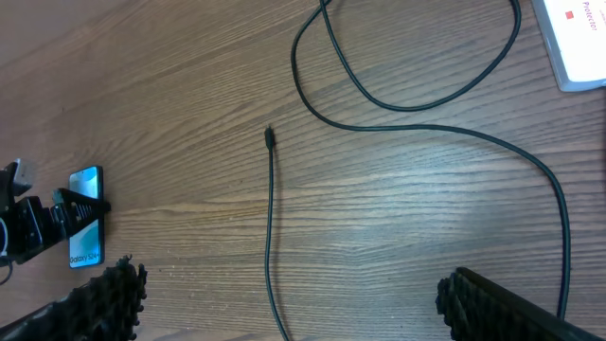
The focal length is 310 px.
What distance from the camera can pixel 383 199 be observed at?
0.318 metres

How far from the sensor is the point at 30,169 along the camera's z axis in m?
0.434

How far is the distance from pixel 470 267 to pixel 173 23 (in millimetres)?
523

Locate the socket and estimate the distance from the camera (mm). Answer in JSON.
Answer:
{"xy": [576, 38], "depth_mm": 251}

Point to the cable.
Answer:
[270,237]

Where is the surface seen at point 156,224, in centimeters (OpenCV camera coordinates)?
(-20.6, 8.0, 43.9)

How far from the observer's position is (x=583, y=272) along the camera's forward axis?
0.246 m

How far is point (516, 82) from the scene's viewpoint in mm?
284

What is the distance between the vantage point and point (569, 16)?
255 millimetres

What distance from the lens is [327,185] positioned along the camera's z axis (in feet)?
1.131

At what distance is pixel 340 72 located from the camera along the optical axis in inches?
14.08

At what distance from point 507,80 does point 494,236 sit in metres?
0.146

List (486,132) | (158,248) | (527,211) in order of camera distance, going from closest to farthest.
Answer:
1. (527,211)
2. (486,132)
3. (158,248)

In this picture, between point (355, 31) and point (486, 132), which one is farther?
point (355, 31)

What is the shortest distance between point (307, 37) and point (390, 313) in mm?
326

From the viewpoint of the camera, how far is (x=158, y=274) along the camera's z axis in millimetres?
425

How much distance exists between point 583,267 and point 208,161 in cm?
40.2

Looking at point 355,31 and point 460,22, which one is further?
point 355,31

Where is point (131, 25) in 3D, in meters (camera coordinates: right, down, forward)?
(-0.294, -0.250, 0.530)
